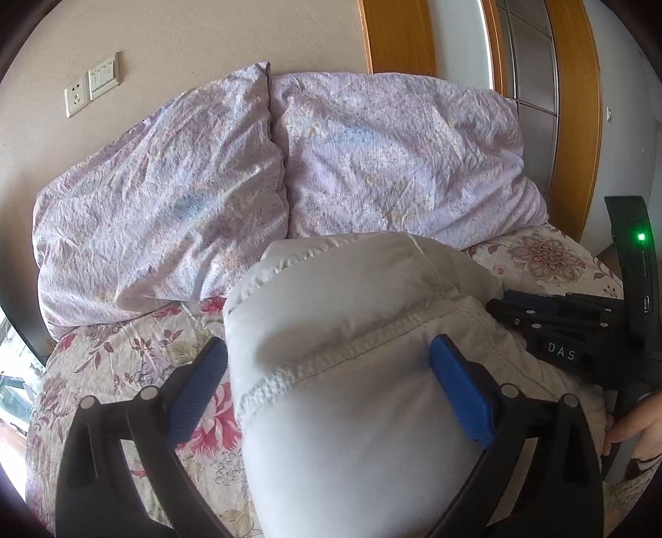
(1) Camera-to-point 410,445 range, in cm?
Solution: 7.4
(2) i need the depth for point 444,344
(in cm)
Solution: 9.6
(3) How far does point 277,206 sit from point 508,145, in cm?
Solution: 51.9
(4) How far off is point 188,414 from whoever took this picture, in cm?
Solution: 6.7
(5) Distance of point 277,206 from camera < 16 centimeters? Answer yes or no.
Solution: No.
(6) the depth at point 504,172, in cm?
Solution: 37.5
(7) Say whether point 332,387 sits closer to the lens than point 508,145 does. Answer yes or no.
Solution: Yes.
